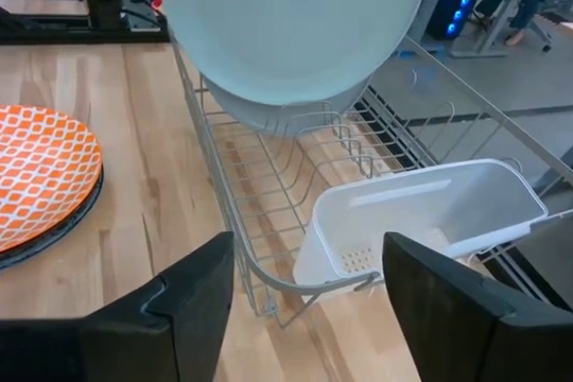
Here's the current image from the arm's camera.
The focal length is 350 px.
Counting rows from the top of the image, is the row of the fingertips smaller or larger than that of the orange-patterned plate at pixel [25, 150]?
Larger.
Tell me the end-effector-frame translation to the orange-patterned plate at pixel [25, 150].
0.300 m left / 0.035 m down / 0.272 m forward.
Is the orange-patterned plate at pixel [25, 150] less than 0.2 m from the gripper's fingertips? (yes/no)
No.
